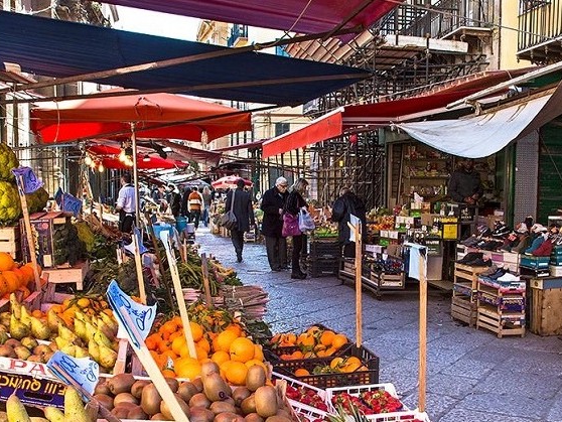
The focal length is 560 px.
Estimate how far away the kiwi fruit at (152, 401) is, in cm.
216.6
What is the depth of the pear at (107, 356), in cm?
272.6
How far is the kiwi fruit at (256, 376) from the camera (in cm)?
259.0
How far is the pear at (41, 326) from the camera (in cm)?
308.5
